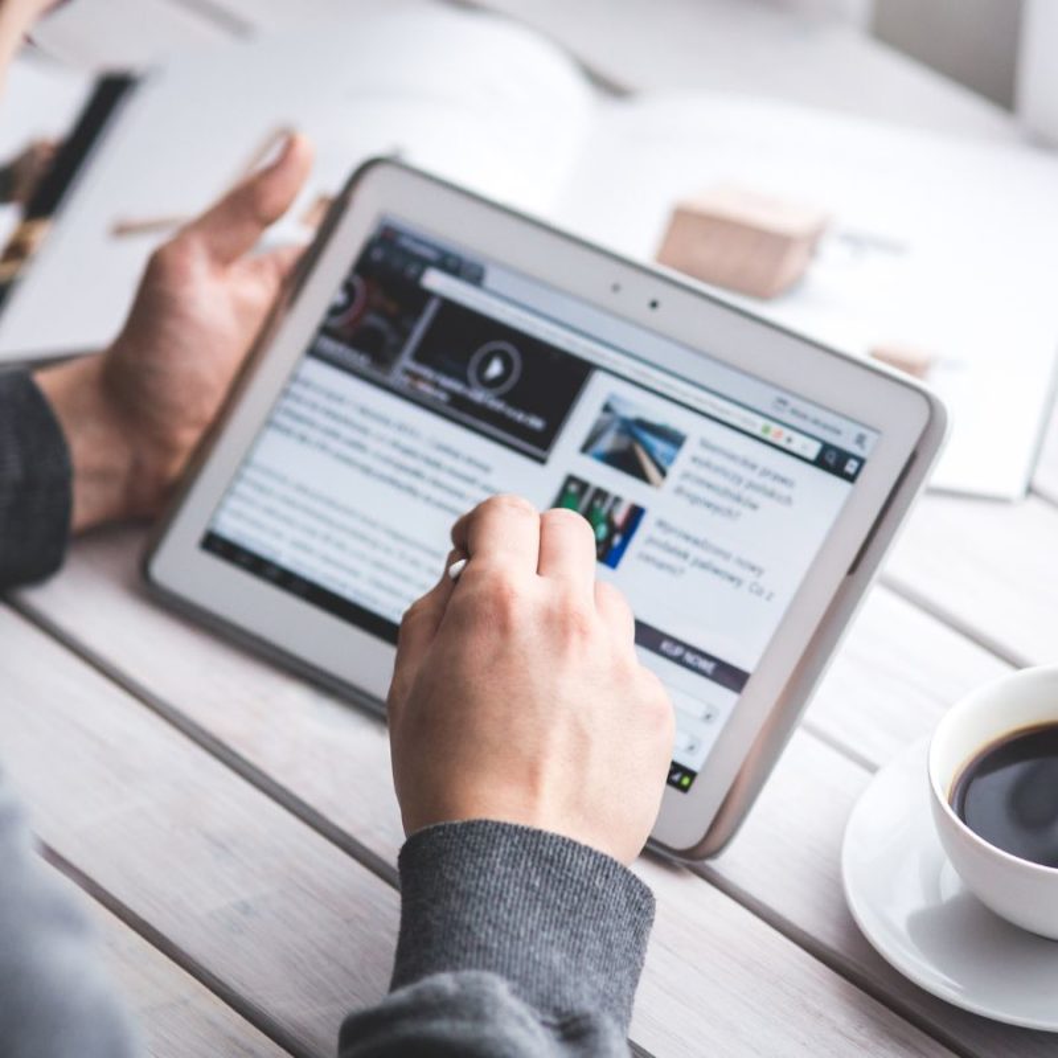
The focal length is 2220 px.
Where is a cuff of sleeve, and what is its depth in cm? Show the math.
Pixel: (523, 915)
Edge pixels: (401, 878), (644, 952)
Apparent size = √((644 − 401)² + (952 − 878)²) = 254 px
Real size ≈ 7.9 cm
Depth = focal length × real size ÷ apparent size = 2220 × 7.9 ÷ 254 = 69.0 cm
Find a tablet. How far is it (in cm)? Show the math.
Pixel: (549, 419)
Edge pixels: (238, 393), (886, 545)
Apparent size = √((886 − 238)² + (545 − 393)²) = 666 px
Real size ≈ 25.6 cm
Depth = focal length × real size ÷ apparent size = 2220 × 25.6 ÷ 666 = 85.3 cm
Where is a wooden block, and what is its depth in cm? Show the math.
Pixel: (742, 240)
Edge pixels: (664, 238), (816, 242)
Apparent size = √((816 − 664)² + (242 − 238)²) = 152 px
Real size ≈ 6.8 cm
Depth = focal length × real size ÷ apparent size = 2220 × 6.8 ÷ 152 = 99.3 cm
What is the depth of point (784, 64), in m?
1.17
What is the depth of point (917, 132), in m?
1.09
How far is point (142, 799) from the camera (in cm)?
81.2
